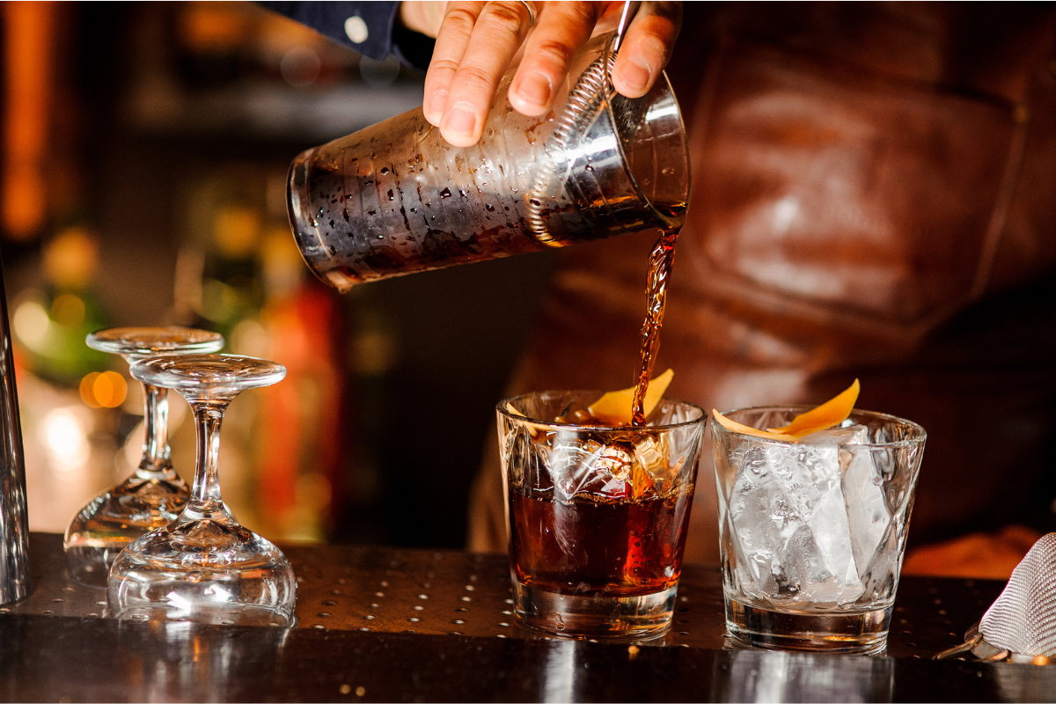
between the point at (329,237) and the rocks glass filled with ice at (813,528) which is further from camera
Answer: point at (329,237)
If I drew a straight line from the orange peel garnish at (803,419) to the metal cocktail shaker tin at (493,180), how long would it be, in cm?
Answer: 16.9
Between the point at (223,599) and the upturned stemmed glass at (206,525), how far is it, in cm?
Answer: 3.3
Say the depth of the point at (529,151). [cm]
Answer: 68.4
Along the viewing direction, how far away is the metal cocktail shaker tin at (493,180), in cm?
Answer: 69.3
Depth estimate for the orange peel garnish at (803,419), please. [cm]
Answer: 68.4
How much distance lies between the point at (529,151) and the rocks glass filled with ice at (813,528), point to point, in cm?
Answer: 19.9
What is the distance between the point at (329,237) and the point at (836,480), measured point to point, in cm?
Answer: 26.5
